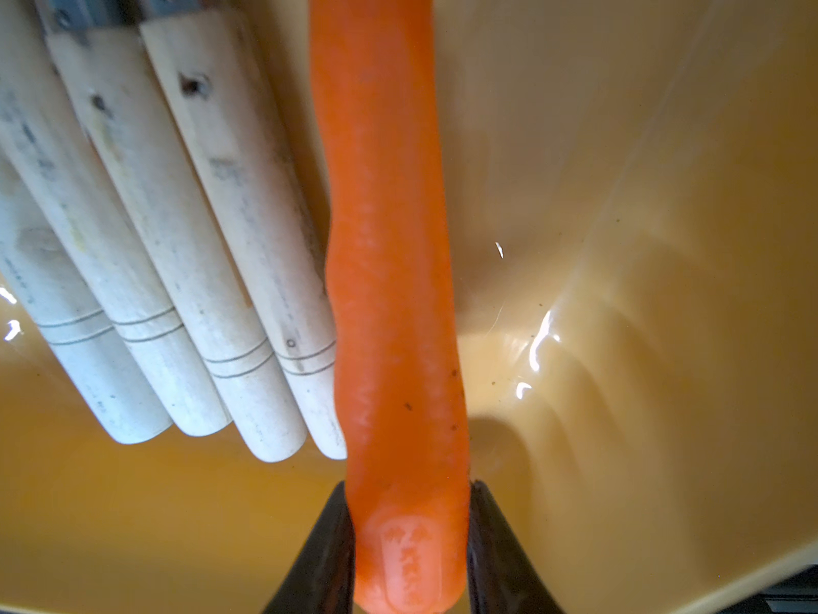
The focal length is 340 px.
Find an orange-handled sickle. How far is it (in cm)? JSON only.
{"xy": [398, 378], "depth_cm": 7.2}
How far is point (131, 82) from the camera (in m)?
0.073
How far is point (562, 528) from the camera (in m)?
0.119
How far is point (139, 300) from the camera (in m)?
0.101
